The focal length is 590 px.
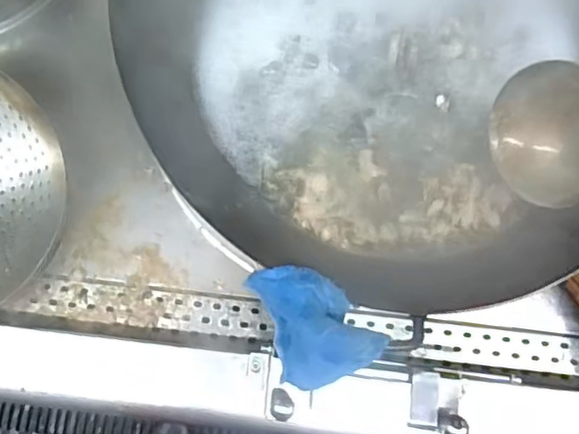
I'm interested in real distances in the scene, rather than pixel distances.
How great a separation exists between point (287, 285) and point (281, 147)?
16.9 centimetres

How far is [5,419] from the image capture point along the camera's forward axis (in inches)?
50.60

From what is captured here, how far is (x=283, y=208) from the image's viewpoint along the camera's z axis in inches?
22.96

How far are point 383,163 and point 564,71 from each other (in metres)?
0.18

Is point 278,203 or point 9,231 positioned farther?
point 9,231

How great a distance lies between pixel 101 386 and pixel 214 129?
3.193ft

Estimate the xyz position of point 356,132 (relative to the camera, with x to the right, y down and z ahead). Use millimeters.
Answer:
(64, -85, 606)

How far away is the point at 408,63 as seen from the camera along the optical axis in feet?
2.06

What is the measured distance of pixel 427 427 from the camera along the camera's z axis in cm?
58.6

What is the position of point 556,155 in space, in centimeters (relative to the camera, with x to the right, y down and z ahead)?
(24.6, -5.9, 59.2)

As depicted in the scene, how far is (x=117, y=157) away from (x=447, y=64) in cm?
37.8

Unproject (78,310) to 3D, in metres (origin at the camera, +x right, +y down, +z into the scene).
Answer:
(-0.245, 0.108, 0.661)

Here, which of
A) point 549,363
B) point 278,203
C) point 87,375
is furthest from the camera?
point 87,375

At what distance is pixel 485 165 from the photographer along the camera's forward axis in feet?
2.04

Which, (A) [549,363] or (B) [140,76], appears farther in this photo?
(A) [549,363]

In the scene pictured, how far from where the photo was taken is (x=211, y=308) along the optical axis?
67.6 centimetres

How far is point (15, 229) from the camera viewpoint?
0.64m

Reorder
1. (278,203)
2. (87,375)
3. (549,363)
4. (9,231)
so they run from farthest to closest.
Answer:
1. (87,375)
2. (549,363)
3. (9,231)
4. (278,203)

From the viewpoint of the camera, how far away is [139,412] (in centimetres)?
59.1

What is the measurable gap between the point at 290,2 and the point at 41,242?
367mm

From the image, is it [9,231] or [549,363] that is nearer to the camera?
[9,231]

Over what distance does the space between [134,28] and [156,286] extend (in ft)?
1.03

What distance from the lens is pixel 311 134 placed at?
1.973 ft
